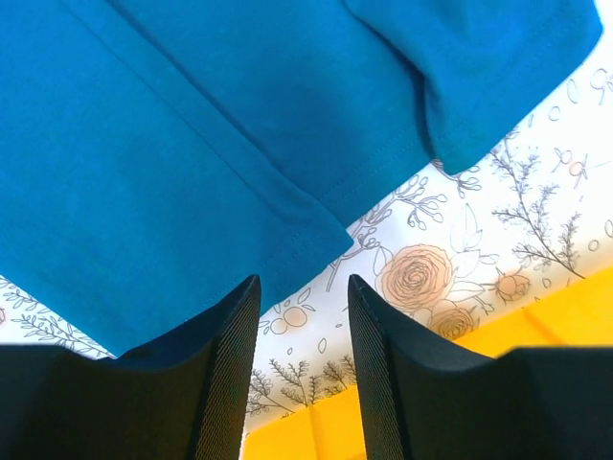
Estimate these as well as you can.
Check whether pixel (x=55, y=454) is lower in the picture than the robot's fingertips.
yes
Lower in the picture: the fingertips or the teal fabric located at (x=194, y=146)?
the fingertips
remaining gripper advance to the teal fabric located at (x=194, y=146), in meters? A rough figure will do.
0.04
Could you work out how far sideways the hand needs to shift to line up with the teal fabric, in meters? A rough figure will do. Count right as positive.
-0.04
